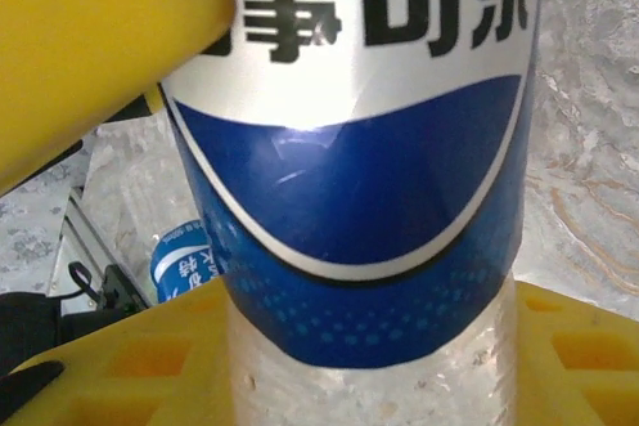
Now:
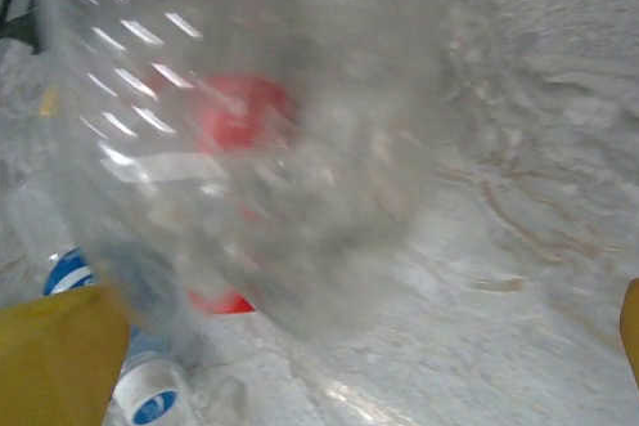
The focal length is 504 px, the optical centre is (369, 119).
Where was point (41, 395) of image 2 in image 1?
on the gripper
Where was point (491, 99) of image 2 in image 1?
[565, 92]
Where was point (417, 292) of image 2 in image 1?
hidden
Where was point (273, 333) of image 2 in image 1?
hidden
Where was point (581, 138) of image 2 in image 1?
out of view
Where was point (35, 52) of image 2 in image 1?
hidden
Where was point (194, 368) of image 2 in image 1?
hidden
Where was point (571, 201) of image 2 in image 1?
out of view
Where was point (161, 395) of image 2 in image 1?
hidden
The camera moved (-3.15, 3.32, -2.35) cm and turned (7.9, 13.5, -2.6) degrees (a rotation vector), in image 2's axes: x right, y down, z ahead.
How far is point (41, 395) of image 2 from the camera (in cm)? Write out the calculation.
Same point in image 1: it moves with the camera, so can't triangulate
Depth ~ 7.2 cm
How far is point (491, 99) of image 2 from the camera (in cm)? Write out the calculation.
Same point in image 1: (565, 92)
Lens distortion: small
Without the rotation = (565, 92) rotated by (-7.9, -13.5, 2.6) degrees = (437, 167)
Parallax in y = 167 - 99 = 68 px
Pixels from centre = 167 - 119 = 48 px
Depth = (focal length * move down - pixels from centre * move ahead) / parallax = (504 * 3.32 - 48 * (-2.35)) / 68 = (1673.28 - (-112.8)) / 68 = 1786.08 / 68 = 26.3 cm
